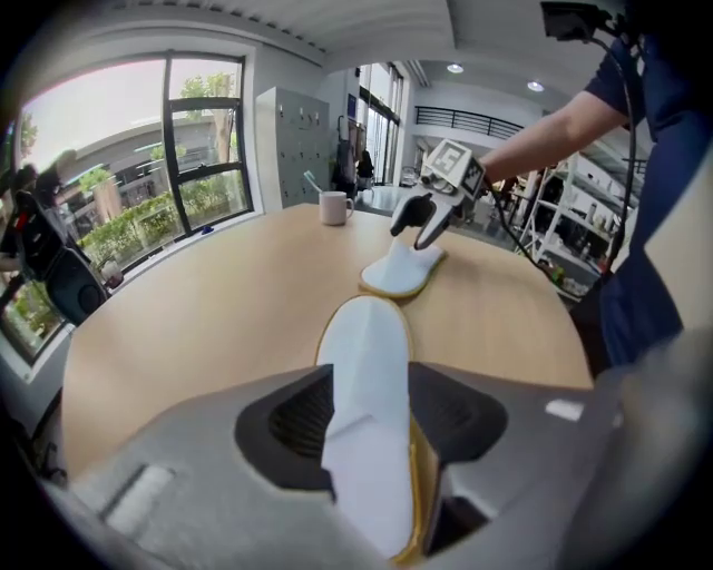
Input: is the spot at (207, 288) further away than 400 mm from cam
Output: no
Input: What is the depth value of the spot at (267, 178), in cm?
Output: approximately 163.4 cm
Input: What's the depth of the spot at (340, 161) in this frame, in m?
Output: approximately 2.504 m
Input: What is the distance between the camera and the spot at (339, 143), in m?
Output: approximately 2.322 m
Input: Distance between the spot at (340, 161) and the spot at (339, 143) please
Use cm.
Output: approximately 32.6 cm
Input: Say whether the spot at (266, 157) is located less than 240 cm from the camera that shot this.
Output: yes
